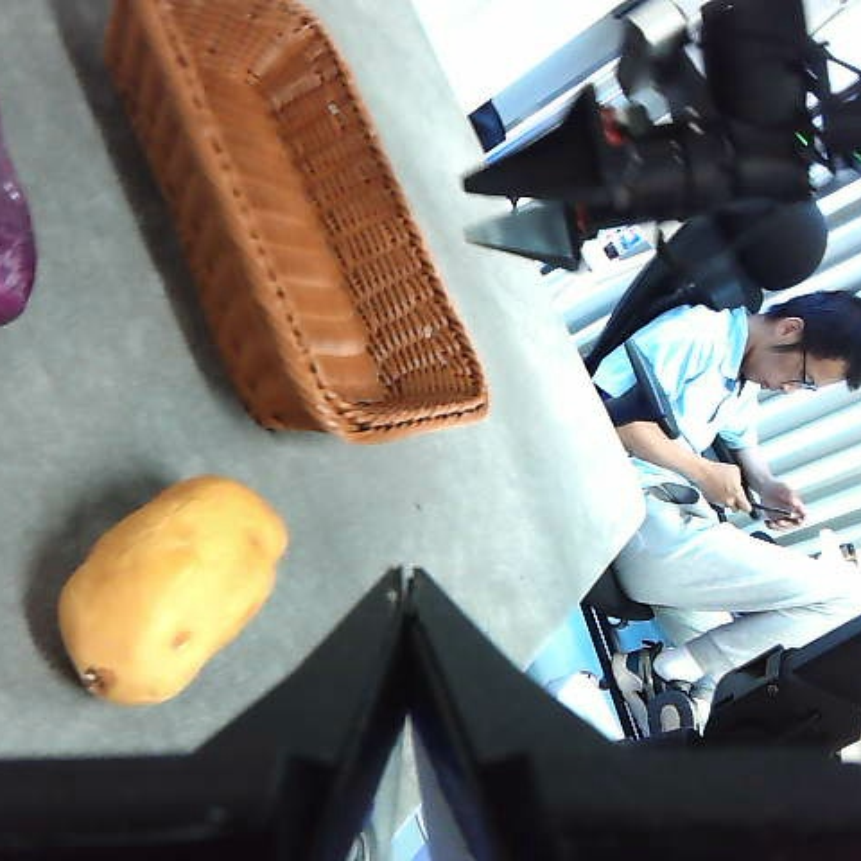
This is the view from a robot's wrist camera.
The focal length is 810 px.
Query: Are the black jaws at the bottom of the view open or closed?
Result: Closed, with tips together
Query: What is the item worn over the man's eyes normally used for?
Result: Glasses are normally used to help someone see more clearly.
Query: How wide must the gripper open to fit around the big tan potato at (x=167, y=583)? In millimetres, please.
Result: 54
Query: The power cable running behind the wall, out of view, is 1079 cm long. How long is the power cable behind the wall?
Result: The power cable is 1079 cm long.
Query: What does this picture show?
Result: A brown wicker basket and a yellowish potato rest on a grey surface near black robot grippers, while a person sits in the background.
